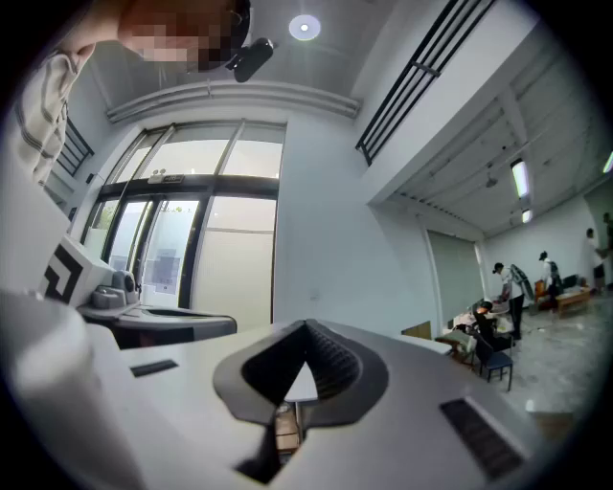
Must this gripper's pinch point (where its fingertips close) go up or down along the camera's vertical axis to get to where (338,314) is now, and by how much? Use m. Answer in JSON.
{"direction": "down", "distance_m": 0.589}

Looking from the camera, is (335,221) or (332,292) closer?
(332,292)

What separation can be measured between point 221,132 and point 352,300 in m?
3.443

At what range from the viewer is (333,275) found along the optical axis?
4.545 feet

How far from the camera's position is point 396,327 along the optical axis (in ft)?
4.569

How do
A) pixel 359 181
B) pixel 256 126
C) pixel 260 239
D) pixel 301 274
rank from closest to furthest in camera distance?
pixel 301 274 < pixel 260 239 < pixel 359 181 < pixel 256 126

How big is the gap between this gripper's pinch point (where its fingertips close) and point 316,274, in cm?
125.8

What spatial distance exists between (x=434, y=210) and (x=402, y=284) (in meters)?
1.783

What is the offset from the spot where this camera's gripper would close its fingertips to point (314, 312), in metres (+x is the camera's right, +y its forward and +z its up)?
(0.062, 1.127, -0.540)

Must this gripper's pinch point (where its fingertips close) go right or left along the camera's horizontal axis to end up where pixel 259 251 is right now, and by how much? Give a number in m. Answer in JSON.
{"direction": "left", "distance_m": 0.546}

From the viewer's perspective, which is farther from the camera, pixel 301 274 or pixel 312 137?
pixel 312 137

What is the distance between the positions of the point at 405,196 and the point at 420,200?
391 mm

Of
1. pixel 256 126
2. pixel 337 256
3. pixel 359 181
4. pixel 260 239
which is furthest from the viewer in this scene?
pixel 256 126

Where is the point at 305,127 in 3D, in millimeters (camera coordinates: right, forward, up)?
(-59, 2039, 2009)

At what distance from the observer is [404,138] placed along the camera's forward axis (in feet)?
3.653

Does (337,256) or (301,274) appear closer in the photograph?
(301,274)

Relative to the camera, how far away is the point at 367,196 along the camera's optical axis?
1.800 m

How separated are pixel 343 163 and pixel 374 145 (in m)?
0.583

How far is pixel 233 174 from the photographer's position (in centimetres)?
169.2

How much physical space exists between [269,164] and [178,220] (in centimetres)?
148.2

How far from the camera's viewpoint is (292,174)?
1.633 metres

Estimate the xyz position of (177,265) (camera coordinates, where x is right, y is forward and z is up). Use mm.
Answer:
(-1452, 1277, -211)

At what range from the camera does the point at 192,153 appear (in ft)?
5.755

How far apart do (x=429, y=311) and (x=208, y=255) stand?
2952 mm

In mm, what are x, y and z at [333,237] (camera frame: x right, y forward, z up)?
(267, 1511, 93)

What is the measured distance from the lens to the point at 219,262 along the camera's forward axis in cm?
141.4

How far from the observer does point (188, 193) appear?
4.951 feet
